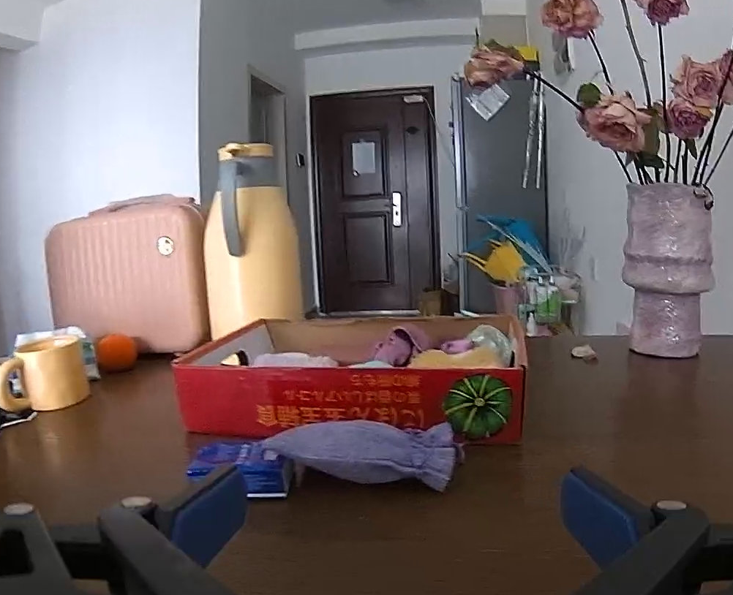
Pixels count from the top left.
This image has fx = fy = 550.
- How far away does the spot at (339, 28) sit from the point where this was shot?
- Somewhere near 4.55 m.
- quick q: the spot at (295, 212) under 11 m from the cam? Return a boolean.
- True
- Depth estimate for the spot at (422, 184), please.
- About 4.96 m from the camera.
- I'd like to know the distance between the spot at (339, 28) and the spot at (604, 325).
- Looks like 3.90 m.
